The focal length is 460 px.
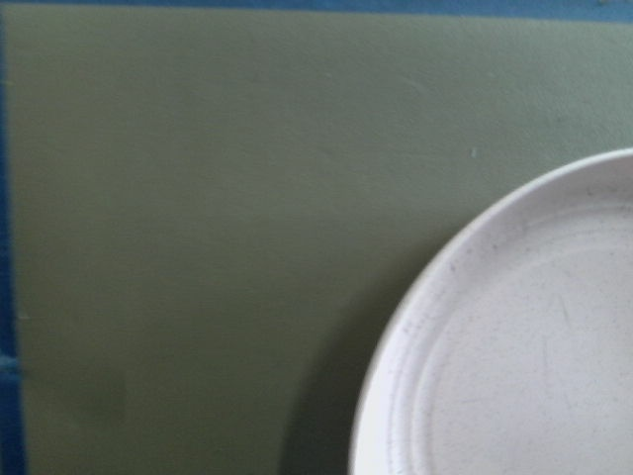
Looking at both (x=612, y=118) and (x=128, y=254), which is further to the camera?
(x=612, y=118)

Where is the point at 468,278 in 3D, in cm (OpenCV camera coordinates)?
(5.8, 1.5, 17.7)

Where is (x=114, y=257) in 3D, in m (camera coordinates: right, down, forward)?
(-0.076, 0.007, 0.172)

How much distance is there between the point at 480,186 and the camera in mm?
188

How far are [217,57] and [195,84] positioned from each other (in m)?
0.01

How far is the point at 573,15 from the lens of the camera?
0.19 m

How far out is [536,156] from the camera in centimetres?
19.0

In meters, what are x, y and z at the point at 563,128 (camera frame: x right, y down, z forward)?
(0.102, -0.047, 0.191)

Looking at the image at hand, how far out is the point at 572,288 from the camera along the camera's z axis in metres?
0.19

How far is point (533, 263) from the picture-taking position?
0.18 metres

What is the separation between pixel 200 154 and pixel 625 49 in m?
0.18

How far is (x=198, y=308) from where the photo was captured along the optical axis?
0.581 feet

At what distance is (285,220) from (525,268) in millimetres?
98

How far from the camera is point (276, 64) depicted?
174 mm

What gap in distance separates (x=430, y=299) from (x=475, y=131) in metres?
0.07

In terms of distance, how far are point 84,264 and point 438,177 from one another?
0.460 ft

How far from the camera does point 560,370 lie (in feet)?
0.62

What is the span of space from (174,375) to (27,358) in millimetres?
54

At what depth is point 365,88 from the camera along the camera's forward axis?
179mm
